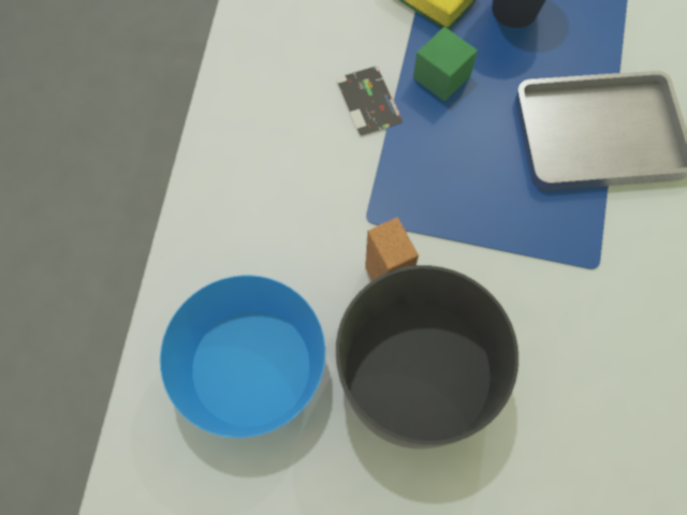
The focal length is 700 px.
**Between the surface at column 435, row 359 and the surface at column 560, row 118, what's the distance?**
Approx. 32.7 cm

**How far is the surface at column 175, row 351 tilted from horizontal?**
Approx. 74°

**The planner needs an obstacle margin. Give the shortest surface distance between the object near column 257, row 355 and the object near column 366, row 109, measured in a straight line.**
Approx. 22.5 cm

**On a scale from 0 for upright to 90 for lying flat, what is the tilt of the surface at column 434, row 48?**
Approx. 90°

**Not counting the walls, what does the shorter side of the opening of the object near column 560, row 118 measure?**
Approx. 12.4 cm

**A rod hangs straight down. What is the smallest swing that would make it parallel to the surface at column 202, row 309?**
Approx. 16°

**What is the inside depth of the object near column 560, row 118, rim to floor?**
Approx. 1.5 cm

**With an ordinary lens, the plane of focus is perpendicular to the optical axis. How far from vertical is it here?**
Approx. 69°

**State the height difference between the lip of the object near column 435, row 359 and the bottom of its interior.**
Approx. 8.7 cm

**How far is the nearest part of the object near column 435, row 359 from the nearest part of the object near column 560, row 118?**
Approx. 17.5 cm

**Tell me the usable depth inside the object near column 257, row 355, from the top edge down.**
Approx. 6.1 cm

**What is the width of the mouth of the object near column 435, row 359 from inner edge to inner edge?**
Approx. 15.7 cm

